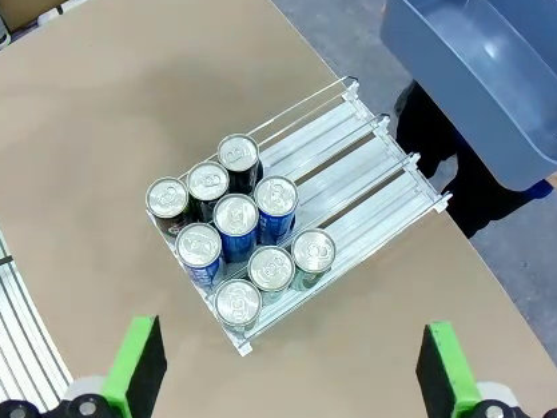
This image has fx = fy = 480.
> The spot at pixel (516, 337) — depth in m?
0.655 meters
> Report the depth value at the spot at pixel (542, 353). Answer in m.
0.649 meters
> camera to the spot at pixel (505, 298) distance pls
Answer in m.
0.676 meters
